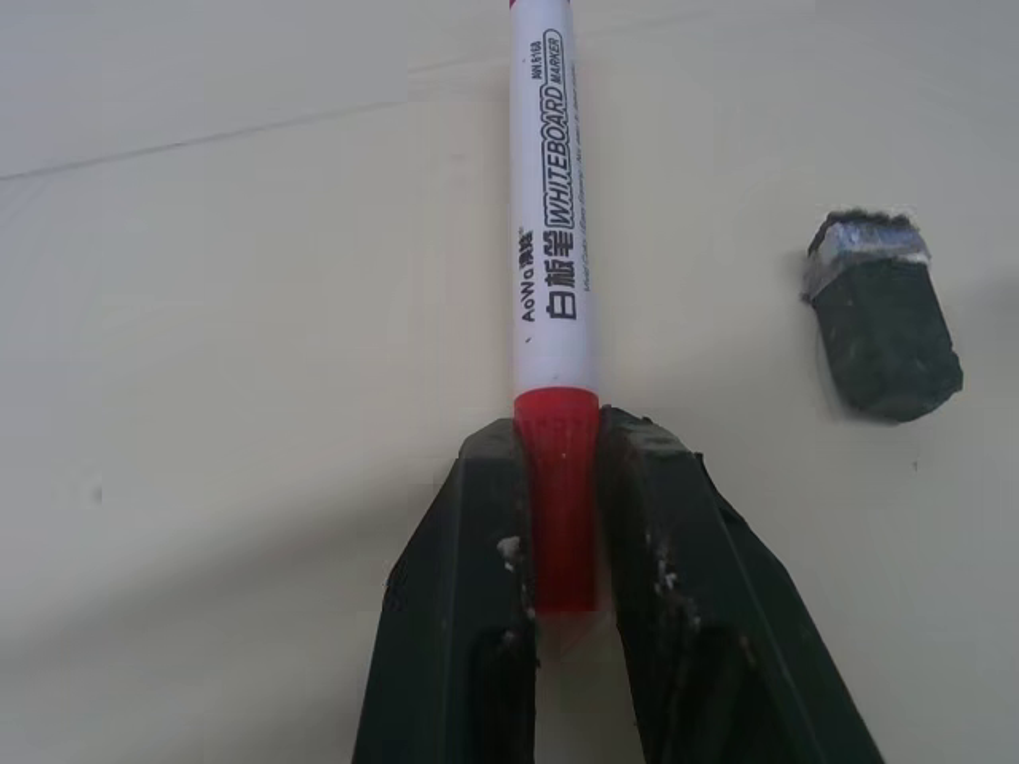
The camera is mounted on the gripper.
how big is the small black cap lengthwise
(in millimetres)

39

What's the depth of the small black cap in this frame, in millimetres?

106

